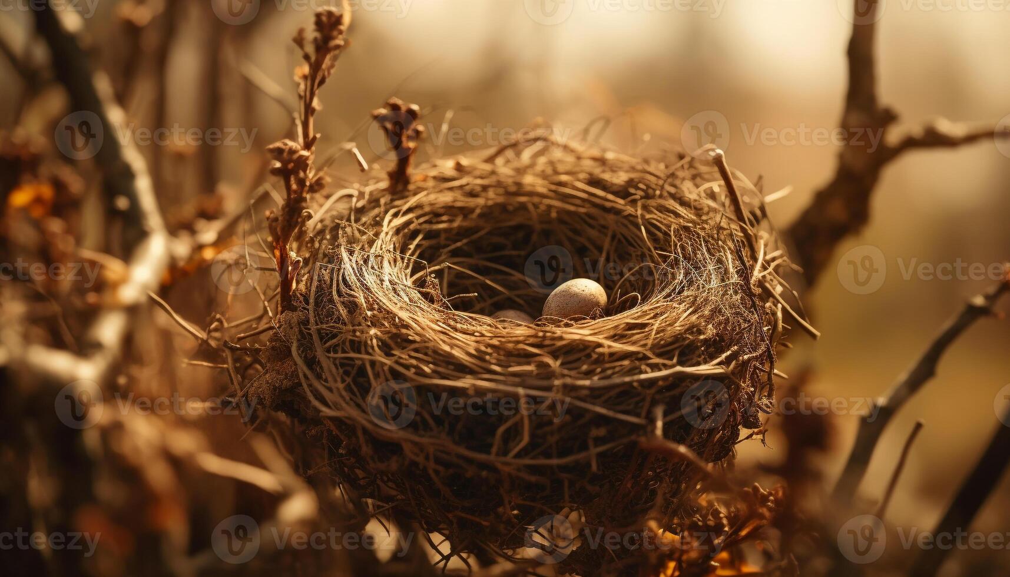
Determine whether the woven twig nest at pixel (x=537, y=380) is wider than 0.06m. yes
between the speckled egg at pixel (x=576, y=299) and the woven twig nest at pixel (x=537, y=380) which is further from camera the speckled egg
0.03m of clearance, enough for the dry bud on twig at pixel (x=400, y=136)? yes
